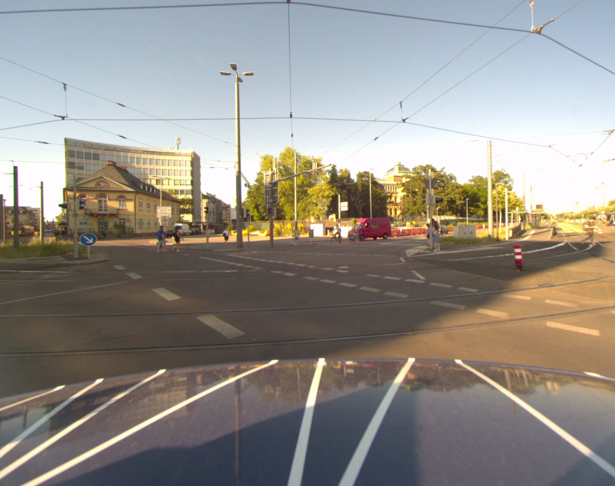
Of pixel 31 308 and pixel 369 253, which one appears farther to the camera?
pixel 369 253

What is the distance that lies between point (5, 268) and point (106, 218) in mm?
47258

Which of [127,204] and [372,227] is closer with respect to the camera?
[372,227]

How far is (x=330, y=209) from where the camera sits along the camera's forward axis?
72635 mm

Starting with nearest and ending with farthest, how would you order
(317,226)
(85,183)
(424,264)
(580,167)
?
(424,264), (580,167), (317,226), (85,183)

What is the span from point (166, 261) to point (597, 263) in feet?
62.5

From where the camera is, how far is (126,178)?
5547cm

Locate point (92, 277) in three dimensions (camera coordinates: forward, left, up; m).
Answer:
(10.03, 7.62, -1.20)

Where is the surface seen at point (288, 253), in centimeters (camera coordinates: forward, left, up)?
(1670, 109, -63)

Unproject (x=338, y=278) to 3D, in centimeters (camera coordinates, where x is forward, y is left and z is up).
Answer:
(871, -106, -113)

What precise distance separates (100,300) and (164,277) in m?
2.78

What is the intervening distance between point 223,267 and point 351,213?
67.4 meters

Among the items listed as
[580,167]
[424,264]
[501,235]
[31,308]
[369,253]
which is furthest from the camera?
[501,235]

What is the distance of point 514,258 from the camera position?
26.3 ft

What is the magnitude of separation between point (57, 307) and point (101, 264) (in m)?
7.64

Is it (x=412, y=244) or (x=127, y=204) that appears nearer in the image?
(x=412, y=244)

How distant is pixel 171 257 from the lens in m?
15.6

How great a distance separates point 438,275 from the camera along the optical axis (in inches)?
338

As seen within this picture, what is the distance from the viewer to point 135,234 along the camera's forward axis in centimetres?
5332

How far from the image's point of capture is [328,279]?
8598mm

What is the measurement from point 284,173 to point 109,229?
38126mm

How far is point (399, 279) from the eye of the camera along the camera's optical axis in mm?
8082

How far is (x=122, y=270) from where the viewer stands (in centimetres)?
1154
